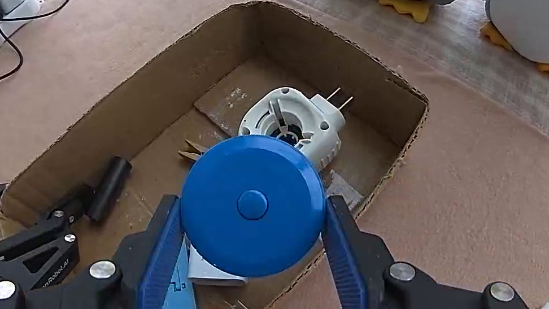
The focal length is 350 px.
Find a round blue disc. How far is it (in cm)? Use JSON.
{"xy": [251, 196], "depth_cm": 11.0}
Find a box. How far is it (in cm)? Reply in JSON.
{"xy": [194, 92], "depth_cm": 28.8}
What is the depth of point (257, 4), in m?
0.272
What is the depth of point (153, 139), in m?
0.280
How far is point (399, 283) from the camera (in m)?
0.071
